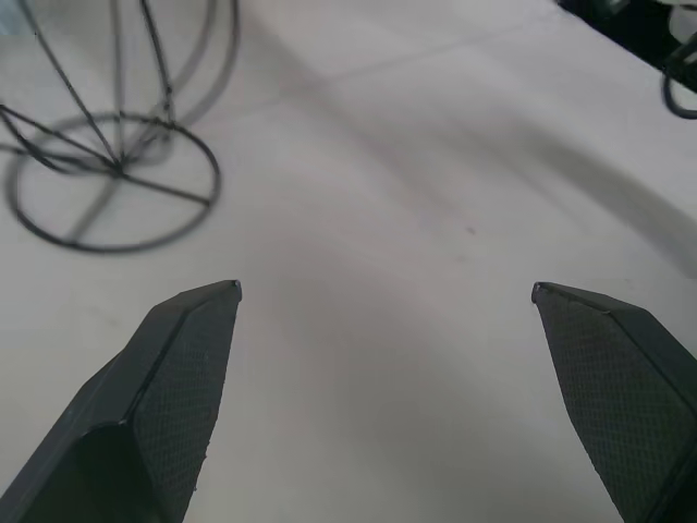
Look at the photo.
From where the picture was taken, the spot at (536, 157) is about 40 centimetres away.
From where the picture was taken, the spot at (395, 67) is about 44 centimetres away.
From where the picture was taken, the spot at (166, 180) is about 29 centimetres away.
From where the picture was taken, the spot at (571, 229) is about 35 centimetres away.
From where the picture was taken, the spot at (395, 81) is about 42 centimetres away.
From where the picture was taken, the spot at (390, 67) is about 44 centimetres away.
